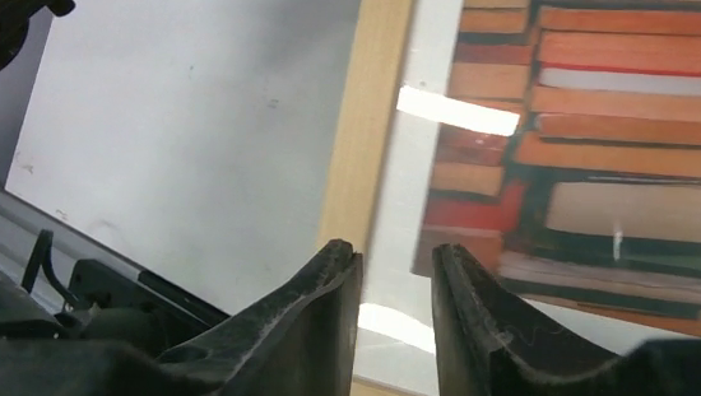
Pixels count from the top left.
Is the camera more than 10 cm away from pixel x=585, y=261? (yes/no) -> Yes.
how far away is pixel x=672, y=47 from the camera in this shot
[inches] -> Around 7.0 in.
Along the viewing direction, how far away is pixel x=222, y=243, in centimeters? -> Around 37.4 cm.
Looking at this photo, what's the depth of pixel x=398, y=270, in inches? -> Around 7.9 in.
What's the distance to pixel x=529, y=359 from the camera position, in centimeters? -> Around 7.1 cm.
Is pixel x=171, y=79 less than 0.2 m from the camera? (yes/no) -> No.
